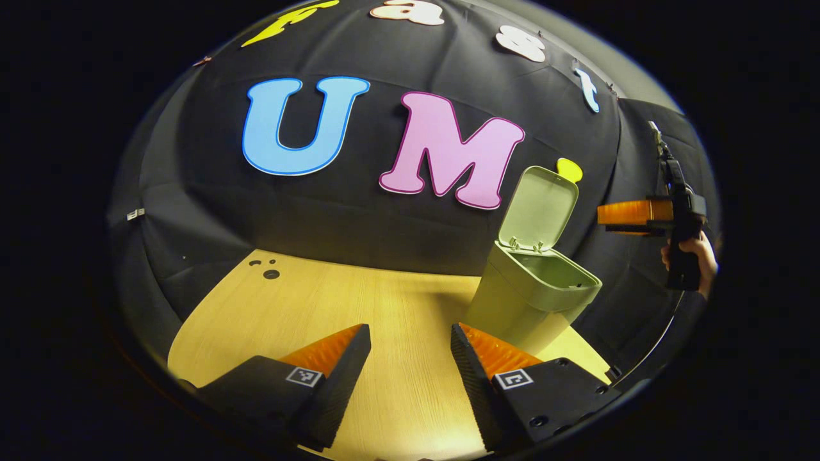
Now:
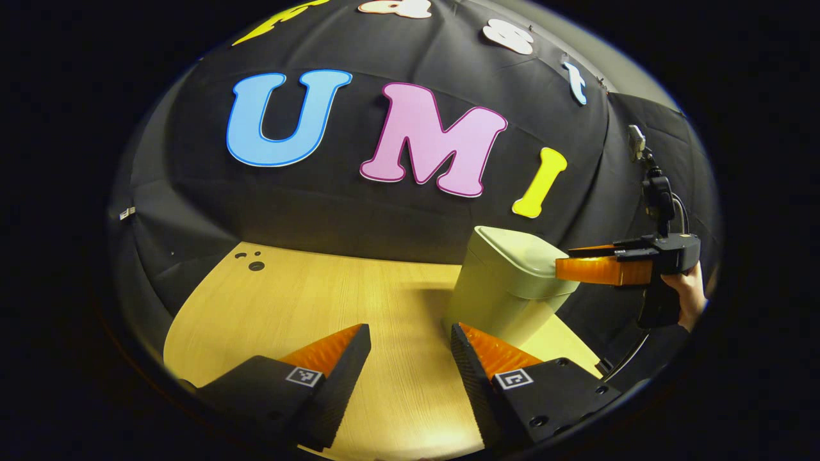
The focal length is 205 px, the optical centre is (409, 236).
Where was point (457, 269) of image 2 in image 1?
[476, 281]
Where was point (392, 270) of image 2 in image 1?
[409, 281]
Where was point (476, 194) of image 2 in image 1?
[494, 207]
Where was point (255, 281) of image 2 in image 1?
[269, 288]
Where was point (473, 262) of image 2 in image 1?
[491, 273]
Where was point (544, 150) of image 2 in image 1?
[561, 160]
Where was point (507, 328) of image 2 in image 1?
[525, 339]
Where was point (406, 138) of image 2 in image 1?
[425, 149]
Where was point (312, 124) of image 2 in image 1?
[330, 133]
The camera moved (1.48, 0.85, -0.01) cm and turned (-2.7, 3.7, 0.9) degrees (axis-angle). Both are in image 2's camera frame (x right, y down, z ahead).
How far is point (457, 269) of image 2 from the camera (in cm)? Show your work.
Same point in image 1: (476, 281)
Lens distortion: too large to triangulate
Depth: about 73.2 cm
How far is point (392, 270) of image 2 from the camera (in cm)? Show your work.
Same point in image 1: (409, 281)
Lens distortion: small
With the camera's turn undone = (409, 281) rotated by (2.7, -3.7, -0.9) degrees = (396, 271)
Parallax in x = 396 - 392 = 4 px, too small to triangulate
Depth: about 64.7 cm
